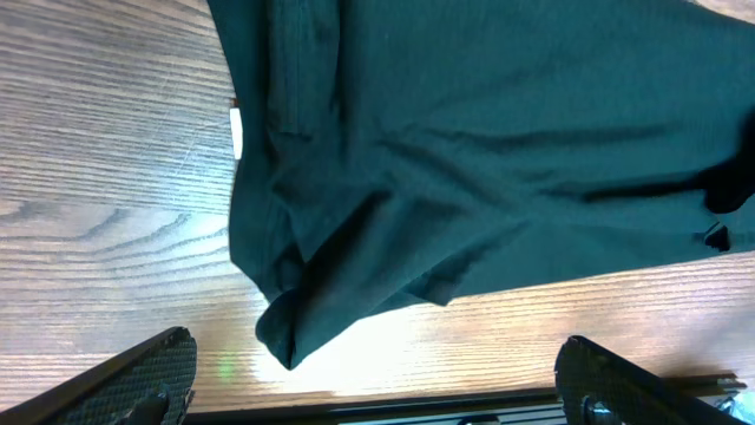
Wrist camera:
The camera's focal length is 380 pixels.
What is the forward (approach-axis) distance from the jaw tips to the dark fabric at (497, 145)?
[A] 14.1 cm [B] 22.9 cm

A

What move in the plane at right angles to the fingers makes the tool tip face the dark fabric at (497, 145) head-on?
[A] left: 6.7 cm, up: 1.1 cm [B] right: 6.7 cm, up: 1.1 cm

B

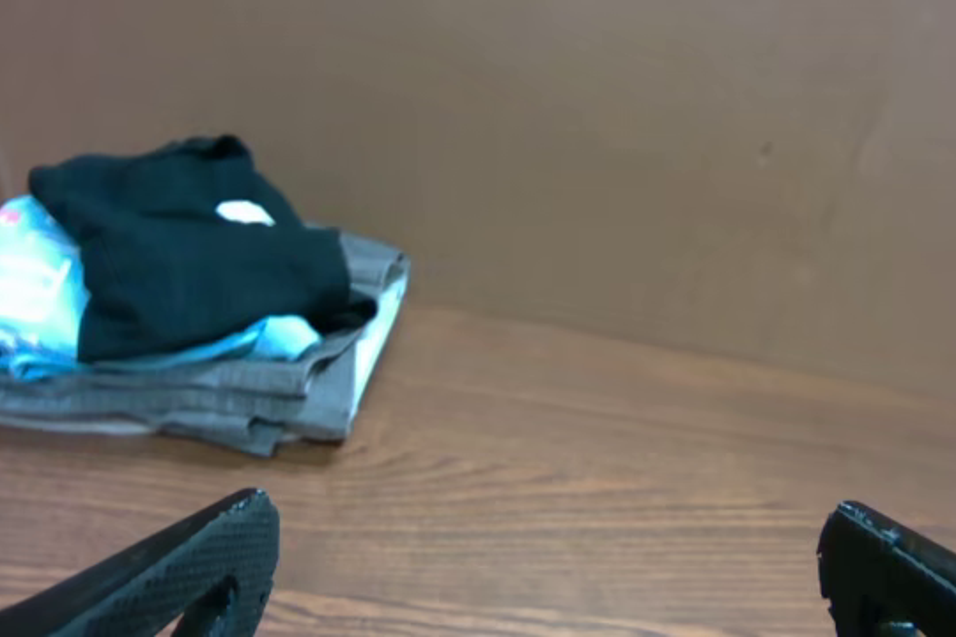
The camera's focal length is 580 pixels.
What is the forward (approach-axis) distance from the jaw tips to the fabric at (195, 268)?
[A] 52.5 cm [B] 11.3 cm [C] 24.4 cm

C

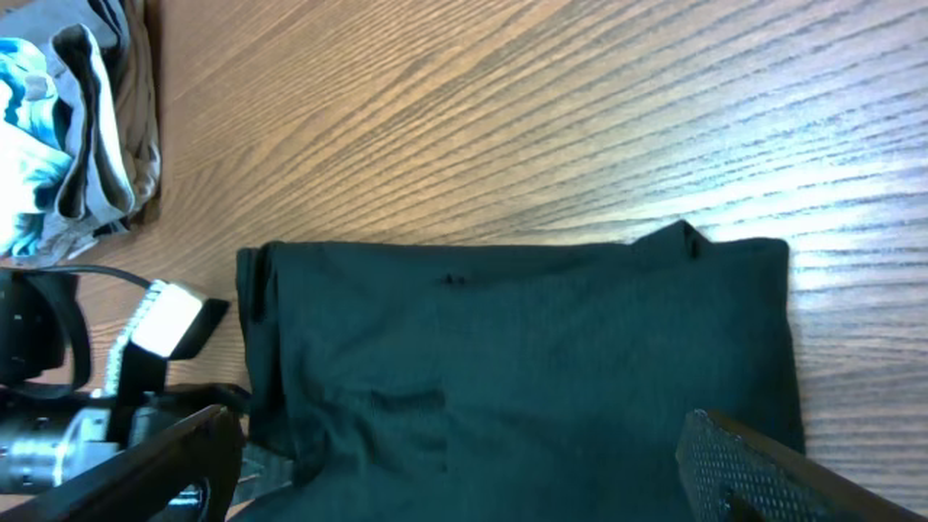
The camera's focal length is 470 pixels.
What is the forward (approach-axis) distance from the jaw tips to the fabric at (482, 377)?
[A] 11.7 cm [B] 25.6 cm [C] 55.9 cm [D] 5.4 cm

A

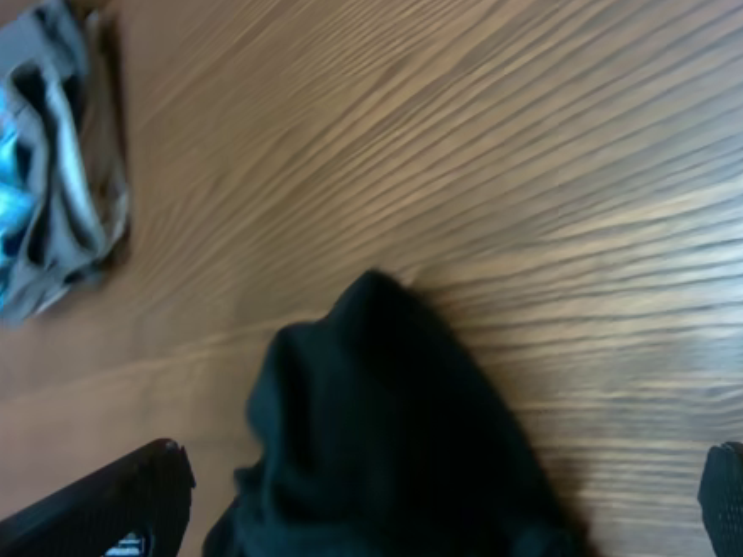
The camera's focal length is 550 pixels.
What is the forward (approach-axis) distance from the jaw tips to the fabric at (395, 483)?
[A] 5.1 cm [B] 10.1 cm [C] 19.9 cm

B

